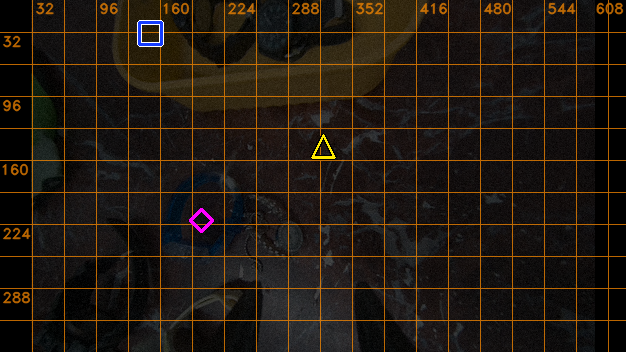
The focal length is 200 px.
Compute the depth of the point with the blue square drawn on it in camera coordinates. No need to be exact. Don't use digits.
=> One hundred ninety-three millimetres
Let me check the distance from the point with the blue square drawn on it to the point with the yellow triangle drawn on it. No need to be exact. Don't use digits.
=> One hundred ninety-seven millimetres
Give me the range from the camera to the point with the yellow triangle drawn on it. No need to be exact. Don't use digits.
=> One hundred ninety-two millimetres
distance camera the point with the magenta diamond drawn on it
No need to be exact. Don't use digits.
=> Two hundred three millimetres
